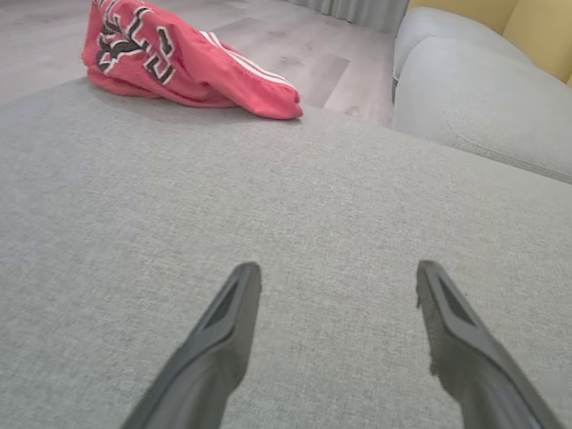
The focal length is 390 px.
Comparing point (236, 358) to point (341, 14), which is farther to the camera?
point (341, 14)

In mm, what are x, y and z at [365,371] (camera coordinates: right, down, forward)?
(39, 77, 183)

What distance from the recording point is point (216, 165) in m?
0.30

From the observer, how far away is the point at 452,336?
0.07 m

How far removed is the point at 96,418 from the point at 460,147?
0.64 m

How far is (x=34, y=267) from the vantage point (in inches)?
8.19

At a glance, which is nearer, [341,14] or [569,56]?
[569,56]

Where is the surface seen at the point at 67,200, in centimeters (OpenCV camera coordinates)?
(-12.9, -0.8, 25.0)

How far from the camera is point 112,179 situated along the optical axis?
271 mm

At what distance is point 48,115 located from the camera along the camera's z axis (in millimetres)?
342

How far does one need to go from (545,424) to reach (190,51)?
0.36 m

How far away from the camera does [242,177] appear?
295 mm

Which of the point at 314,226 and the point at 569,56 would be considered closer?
the point at 314,226

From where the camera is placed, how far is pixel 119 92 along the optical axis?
390 millimetres

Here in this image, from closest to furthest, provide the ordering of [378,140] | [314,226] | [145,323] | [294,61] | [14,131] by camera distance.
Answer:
[145,323] < [314,226] < [14,131] < [378,140] < [294,61]

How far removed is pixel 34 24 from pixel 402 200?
1.88 meters

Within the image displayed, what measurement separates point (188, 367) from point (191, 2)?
3.00m

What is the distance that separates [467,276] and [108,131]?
289mm

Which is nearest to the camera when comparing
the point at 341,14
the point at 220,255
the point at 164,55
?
the point at 220,255

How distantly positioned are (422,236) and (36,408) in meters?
0.23

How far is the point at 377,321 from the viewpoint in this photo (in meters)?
0.21

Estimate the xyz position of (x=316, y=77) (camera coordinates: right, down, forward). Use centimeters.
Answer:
(15.2, -64.7, 189.5)

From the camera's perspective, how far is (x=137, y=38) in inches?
14.20
